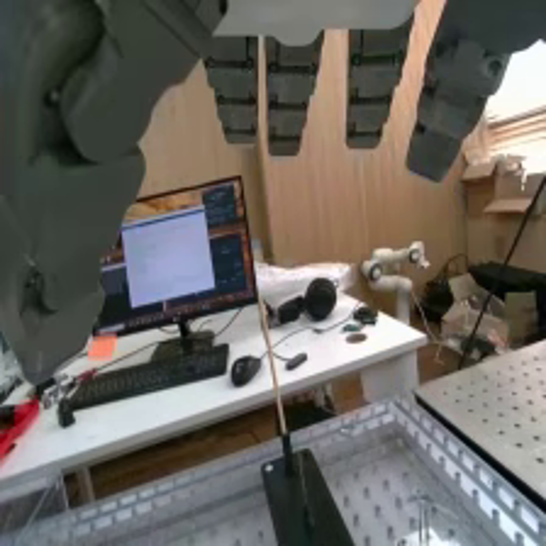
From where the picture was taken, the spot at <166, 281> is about 4 ft away.
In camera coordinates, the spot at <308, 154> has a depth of 9 ft.
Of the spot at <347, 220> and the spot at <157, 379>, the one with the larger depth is the spot at <347, 220>.
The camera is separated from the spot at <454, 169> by 10 ft.
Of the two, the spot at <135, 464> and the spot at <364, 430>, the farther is the spot at <135, 464>.
